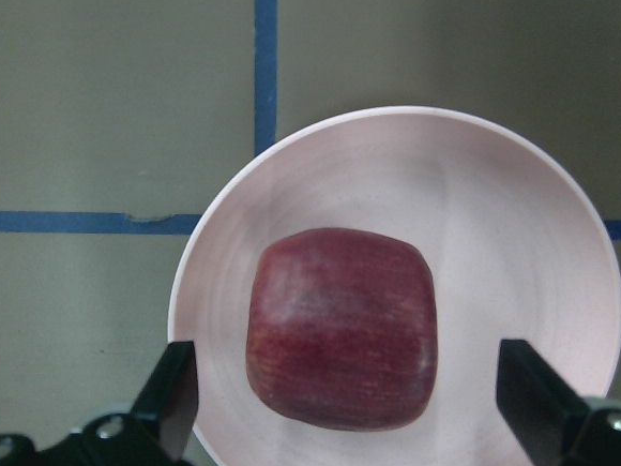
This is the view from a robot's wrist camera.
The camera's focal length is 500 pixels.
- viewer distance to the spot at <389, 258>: 17 centimeters
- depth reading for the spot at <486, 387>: 25 centimeters
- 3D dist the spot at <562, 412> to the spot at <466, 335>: 14 centimeters
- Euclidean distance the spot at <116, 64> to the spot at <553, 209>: 20 centimeters
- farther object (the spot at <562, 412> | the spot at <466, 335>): The spot at <466, 335>
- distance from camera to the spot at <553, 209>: 22 centimeters
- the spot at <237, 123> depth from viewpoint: 22 centimeters
